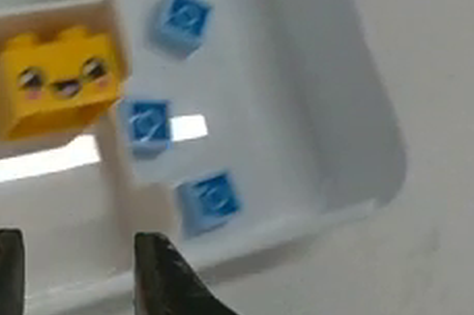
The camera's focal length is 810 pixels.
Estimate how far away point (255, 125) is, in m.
0.282
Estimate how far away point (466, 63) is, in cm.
32.4
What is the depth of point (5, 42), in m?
0.240
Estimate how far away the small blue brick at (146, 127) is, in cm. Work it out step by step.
Physical span ~ 1.8 cm
Opposite edges: (146, 100), (146, 156)
Apparent span = 156 - 100 = 56 px
Distance from the camera = focal length * physical span / apparent span = 810 * 1.8 / 56 = 26.0 cm
